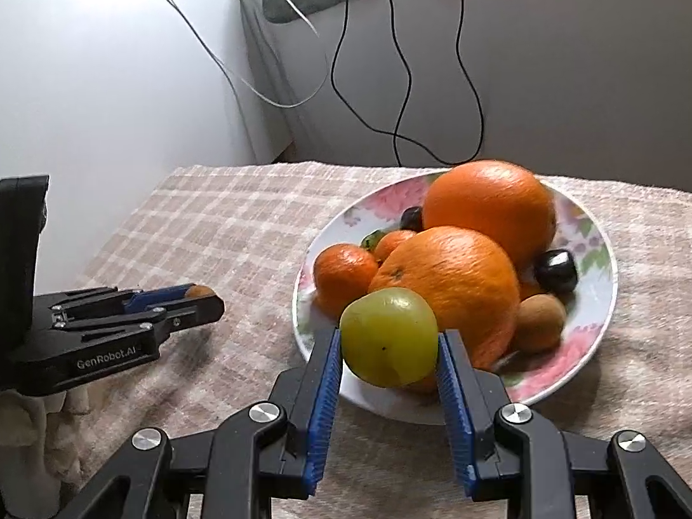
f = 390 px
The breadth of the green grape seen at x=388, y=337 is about 3 centimetres.
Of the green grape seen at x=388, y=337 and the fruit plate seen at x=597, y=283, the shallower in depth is the green grape.
